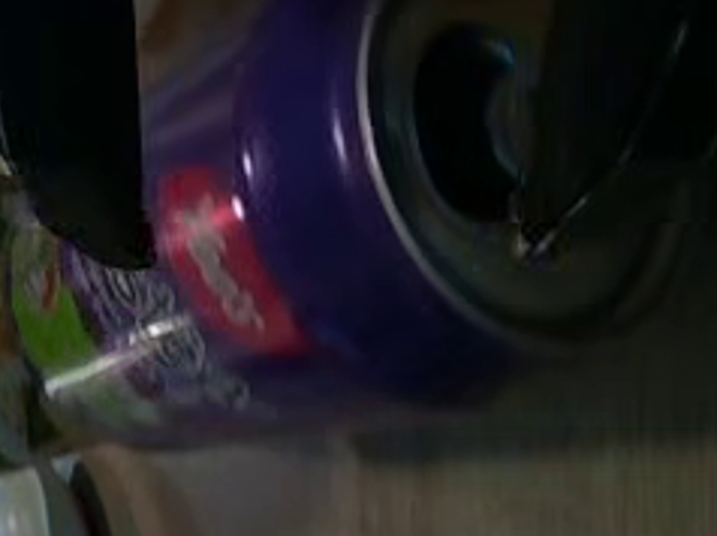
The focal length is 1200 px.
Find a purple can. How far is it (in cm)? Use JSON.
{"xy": [335, 158], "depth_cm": 12.5}
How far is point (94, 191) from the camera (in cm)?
9.4
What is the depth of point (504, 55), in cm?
12.7
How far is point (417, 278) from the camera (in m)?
0.125
